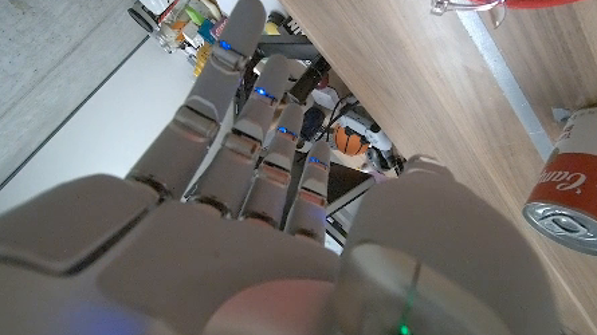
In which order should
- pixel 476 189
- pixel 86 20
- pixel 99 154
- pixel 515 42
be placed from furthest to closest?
pixel 99 154
pixel 86 20
pixel 476 189
pixel 515 42

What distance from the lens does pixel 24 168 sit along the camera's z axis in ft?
5.97

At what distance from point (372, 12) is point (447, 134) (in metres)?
0.20

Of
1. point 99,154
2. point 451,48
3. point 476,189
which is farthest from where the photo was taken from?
point 99,154

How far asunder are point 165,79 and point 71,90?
59.2 cm

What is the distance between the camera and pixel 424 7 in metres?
0.29

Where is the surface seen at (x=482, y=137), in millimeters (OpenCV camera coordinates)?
(245, -37, 383)

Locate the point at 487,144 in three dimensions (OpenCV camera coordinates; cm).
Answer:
(25.5, -2.9, 38.7)

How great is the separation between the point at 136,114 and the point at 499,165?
212.1 cm

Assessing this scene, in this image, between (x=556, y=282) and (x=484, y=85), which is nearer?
(x=484, y=85)

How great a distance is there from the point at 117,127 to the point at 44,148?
1.268 feet

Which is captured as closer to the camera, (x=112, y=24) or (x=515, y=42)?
(x=515, y=42)

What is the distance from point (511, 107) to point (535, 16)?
0.11 metres

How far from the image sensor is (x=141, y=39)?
192.3cm

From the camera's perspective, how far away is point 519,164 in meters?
0.37

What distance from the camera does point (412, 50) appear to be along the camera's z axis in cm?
34.4

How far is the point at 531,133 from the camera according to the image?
322 millimetres

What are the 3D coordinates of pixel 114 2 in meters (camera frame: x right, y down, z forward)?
(-0.714, -0.599, 1.167)

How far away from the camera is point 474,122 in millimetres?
370

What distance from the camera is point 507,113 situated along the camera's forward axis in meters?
0.32

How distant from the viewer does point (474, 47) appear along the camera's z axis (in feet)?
0.94

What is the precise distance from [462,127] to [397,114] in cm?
10.6
